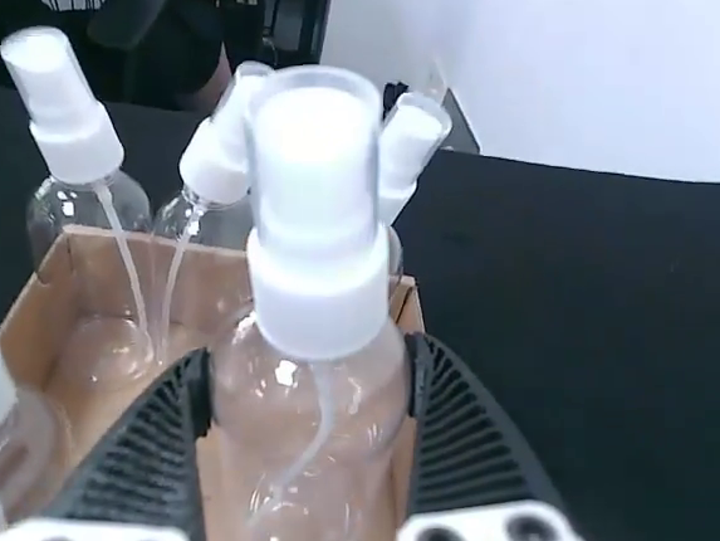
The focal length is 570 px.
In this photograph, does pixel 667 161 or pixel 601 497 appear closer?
pixel 601 497

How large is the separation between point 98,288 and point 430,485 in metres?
0.17

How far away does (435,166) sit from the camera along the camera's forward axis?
1.294 ft

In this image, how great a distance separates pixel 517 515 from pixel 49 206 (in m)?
0.16

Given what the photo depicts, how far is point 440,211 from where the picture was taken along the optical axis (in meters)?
0.36

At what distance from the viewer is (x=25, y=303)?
0.20 meters

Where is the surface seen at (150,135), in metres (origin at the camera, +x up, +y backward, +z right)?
(0.085, -0.352, -0.132)

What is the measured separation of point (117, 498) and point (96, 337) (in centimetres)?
16.4

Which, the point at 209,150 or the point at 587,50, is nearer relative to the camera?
the point at 209,150

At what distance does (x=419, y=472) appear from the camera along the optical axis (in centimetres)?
9.1

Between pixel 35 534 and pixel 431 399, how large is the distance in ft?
0.22

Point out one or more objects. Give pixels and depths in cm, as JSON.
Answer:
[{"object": "white wall", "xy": [596, 53], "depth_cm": 76.8}]

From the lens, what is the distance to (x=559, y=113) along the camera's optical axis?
2.796 ft

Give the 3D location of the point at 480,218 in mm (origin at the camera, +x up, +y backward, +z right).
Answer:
(33, -366, 77)

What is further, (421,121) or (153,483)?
(421,121)

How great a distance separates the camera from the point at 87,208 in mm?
181

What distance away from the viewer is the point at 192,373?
115 millimetres

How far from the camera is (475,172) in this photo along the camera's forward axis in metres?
0.40
